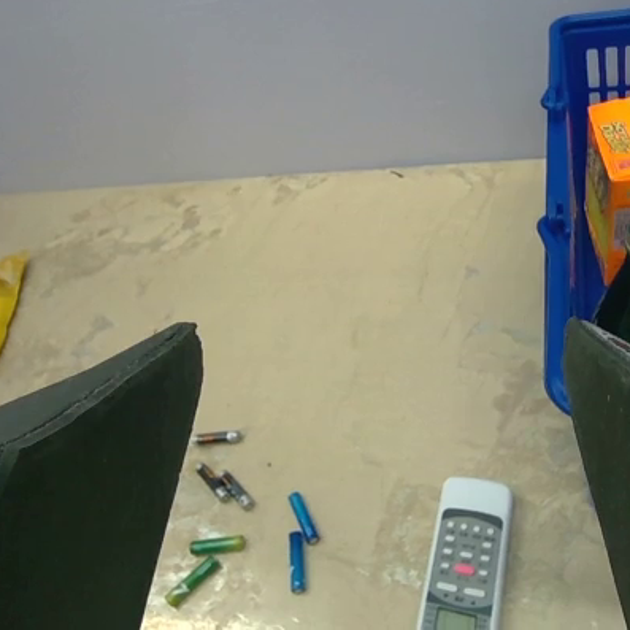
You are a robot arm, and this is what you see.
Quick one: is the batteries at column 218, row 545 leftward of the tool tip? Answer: Yes
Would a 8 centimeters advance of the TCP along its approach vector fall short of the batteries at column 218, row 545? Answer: No
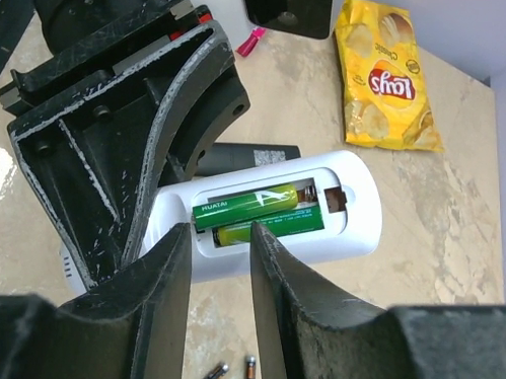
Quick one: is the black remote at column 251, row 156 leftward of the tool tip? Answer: No
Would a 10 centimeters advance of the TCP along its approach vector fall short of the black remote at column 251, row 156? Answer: Yes
